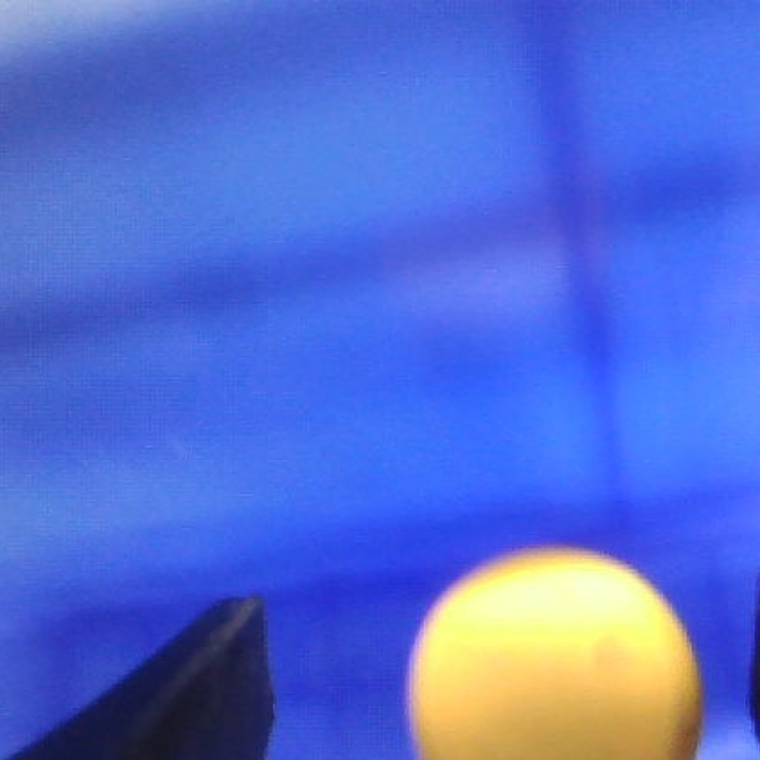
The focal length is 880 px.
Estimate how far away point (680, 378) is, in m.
0.108
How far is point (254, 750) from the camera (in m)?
0.110
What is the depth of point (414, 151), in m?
0.066
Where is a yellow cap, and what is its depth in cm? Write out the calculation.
Position in the image: (556, 705)
Edges: (410, 719), (701, 690)
Size in pixels = sqrt((701 - 410)^2 + (719 - 690)^2) = 292 px
Physical size: about 3.8 cm
Depth = focal length * physical size / size in pixels = 880 * 3.8 / 292 = 11.5 cm
